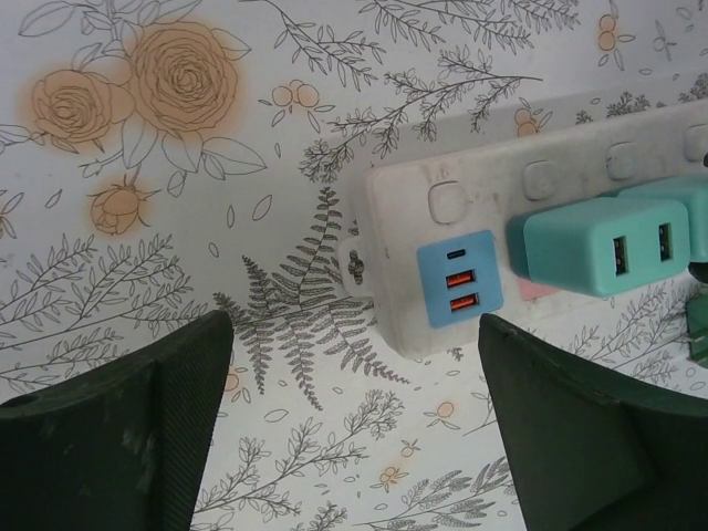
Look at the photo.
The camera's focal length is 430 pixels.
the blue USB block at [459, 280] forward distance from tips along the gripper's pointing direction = 0.028 m.
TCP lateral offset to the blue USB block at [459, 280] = Right by 0.043 m.
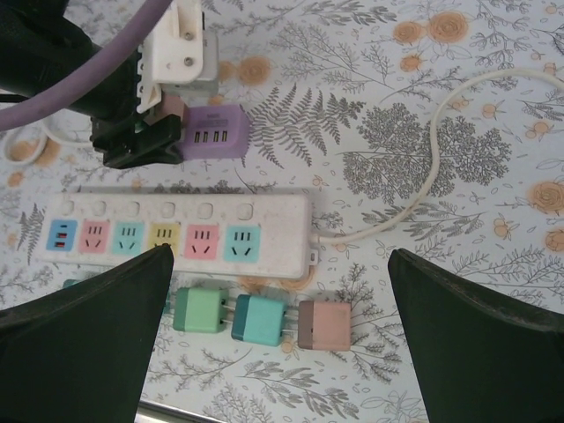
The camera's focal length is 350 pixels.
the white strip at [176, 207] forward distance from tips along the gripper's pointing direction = 0.148 m.
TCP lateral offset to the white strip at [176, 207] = Left by 0.108 m.
